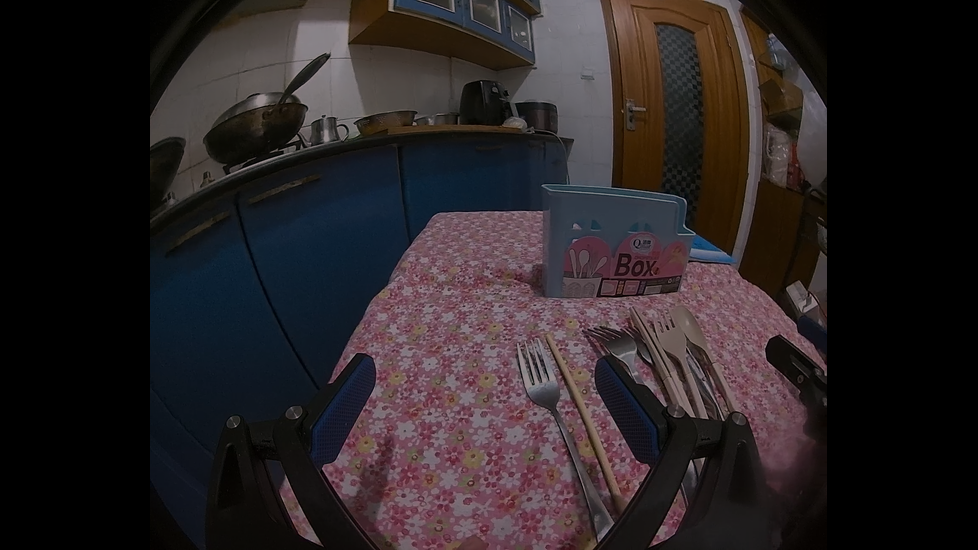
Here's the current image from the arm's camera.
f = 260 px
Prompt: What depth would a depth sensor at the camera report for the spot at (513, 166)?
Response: 96.6 centimetres

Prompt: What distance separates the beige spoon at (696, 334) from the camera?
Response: 18.6 centimetres

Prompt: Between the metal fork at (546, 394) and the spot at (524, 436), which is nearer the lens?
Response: The spot at (524, 436)

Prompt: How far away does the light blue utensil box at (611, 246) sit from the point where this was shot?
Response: 24.0 centimetres

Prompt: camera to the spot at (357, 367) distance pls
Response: 9.1 centimetres

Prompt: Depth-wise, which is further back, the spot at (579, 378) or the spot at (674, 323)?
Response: The spot at (674, 323)

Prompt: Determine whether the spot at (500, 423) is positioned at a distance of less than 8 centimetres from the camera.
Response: No

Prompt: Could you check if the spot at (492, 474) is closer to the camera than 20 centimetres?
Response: Yes

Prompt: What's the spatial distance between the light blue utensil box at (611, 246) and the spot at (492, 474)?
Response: 22.5 centimetres

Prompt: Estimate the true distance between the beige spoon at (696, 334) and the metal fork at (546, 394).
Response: 16.3 centimetres

